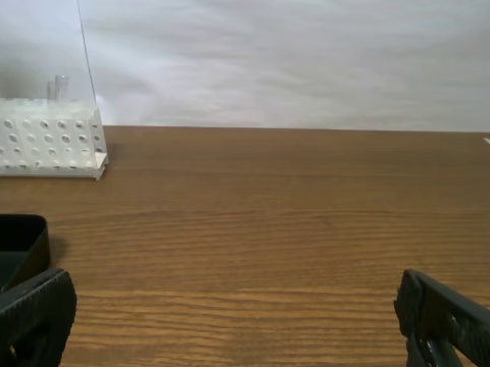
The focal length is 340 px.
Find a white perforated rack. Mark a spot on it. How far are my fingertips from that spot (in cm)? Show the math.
Where the fingertips would meet: pixel (235, 289), depth ≈ 9.9 cm
White perforated rack: pixel (16, 137), depth ≈ 42.8 cm
Forward = object depth − fingertip depth = 42.8 − 9.9 = 32.9 cm
Right of the fingertips ≈ -28.1 cm
Down from the fingertips ≈ -9.5 cm
Total distance = √(forward² + right² + down²) = √(32.9² + (-28.1)² + (-9.5)²) = 44.3 cm
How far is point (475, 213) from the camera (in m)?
0.43
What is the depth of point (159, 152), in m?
0.54
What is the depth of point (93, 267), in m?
0.33
